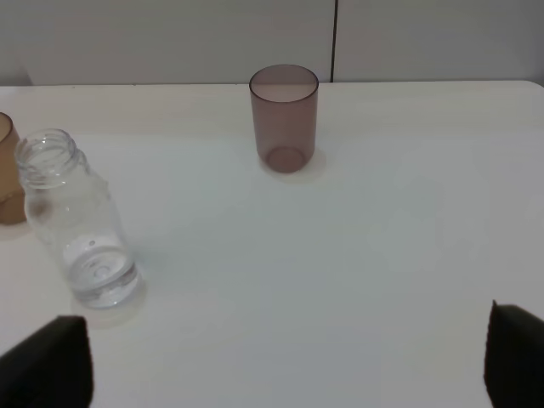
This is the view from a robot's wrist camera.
> need distance pixel (359, 46) to the orange-brown cup at (9, 175)
Tell me briefly.
Approximately 423 mm.
> is there a bottle here
yes
> What's the length of the vector from pixel (453, 29) to the pink-mauve cup at (284, 118)? Tell me briefly.
It's about 273 mm.
> Find the depth of pixel (216, 223). Tell me briefly.
Close to 508 mm.
> Distance of pixel (59, 48) relative to pixel (297, 294)? Tell me briefly.
Approximately 455 mm.
